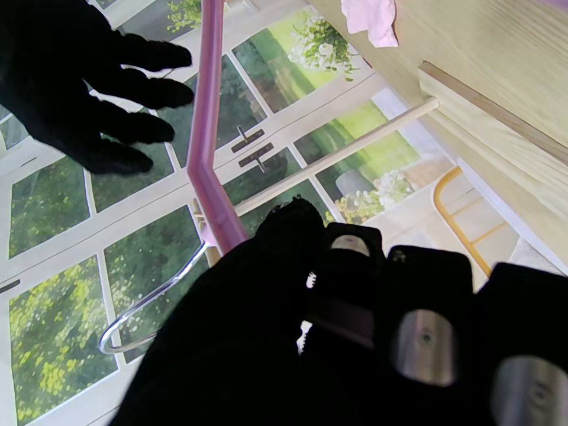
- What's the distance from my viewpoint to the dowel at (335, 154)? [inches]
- 17.1 inches
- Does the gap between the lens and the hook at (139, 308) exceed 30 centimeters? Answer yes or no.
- yes
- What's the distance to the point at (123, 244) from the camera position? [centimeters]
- 60.4 centimeters
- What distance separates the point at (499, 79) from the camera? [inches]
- 10.7 inches
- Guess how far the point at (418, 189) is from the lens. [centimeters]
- 53.8 centimeters
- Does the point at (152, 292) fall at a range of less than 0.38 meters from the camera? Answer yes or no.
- no
